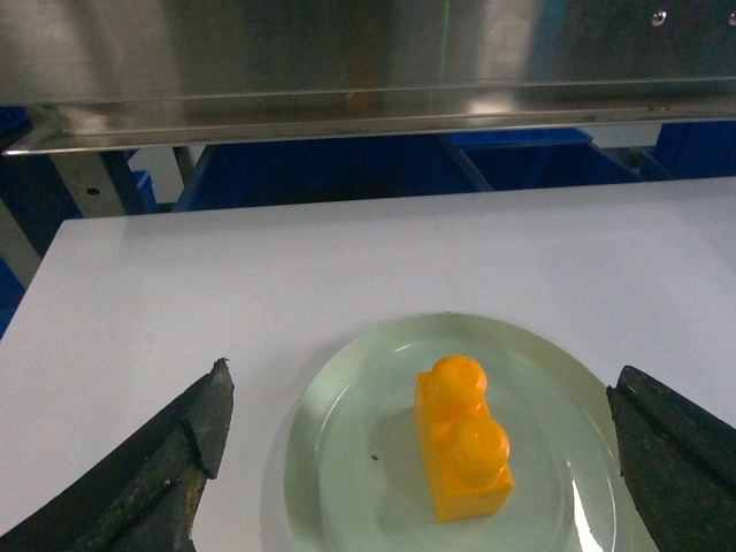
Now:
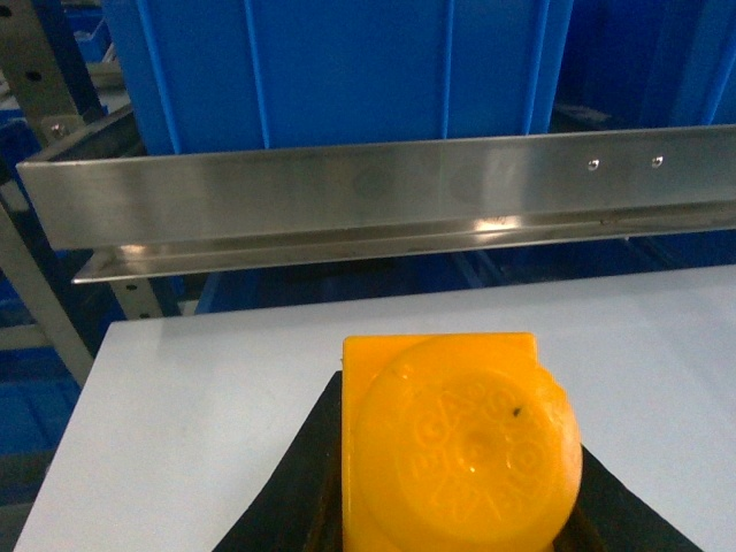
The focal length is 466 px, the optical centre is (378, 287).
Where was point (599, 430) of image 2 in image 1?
[646, 341]
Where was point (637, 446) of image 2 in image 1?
[691, 358]
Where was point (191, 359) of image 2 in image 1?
[160, 260]
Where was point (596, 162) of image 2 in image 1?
[663, 14]
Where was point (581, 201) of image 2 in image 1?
[632, 72]
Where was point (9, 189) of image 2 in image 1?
out of view
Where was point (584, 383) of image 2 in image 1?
[625, 291]
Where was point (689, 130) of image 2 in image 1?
out of view
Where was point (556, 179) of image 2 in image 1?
[607, 38]
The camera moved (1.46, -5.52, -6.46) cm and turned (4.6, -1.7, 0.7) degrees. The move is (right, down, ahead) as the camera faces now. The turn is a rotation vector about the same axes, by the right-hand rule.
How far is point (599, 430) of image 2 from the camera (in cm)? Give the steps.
Same point in image 1: (646, 341)
Lens distortion: small
With the camera's turn undone = (646, 341) rotated by (-4.6, 1.7, -0.7) degrees = (669, 377)
Disparity in x = 669 − 599 = 70 px
Pixels from centre = 669 − 378 = 291 px
Depth = (focal length × move right − pixels from centre × move ahead) ÷ disparity = (466 × 1.46 − 291 × (-6.46)) ÷ 70 = (680.36 − (-1879.86)) ÷ 70 = 2560.22 ÷ 70 = 36.6 cm
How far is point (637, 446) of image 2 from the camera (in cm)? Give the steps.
Same point in image 1: (691, 358)
Lens distortion: small
With the camera's turn undone = (691, 358) rotated by (-4.6, 1.7, -0.7) degrees = (718, 395)
Disparity in x = 718 − 637 = 81 px
Pixels from centre = 718 − 378 = 340 px
Depth = (focal length × move right − pixels from centre × move ahead) ÷ disparity = (466 × 1.46 − 340 × (-6.46)) ÷ 81 = (680.36 − (-2196.4)) ÷ 81 = 2876.76 ÷ 81 = 35.5 cm
